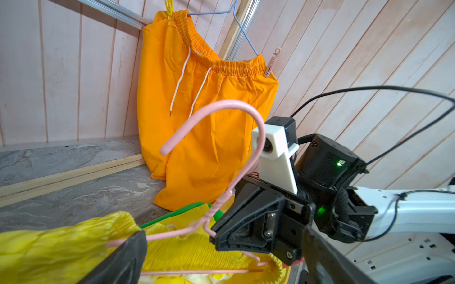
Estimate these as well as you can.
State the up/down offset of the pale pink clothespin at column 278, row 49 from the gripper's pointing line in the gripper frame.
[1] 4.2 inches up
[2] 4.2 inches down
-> [1] 4.2 inches up
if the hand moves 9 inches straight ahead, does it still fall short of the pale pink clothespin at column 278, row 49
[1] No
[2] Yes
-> [2] Yes
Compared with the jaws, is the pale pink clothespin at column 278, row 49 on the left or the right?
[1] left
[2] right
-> [2] right
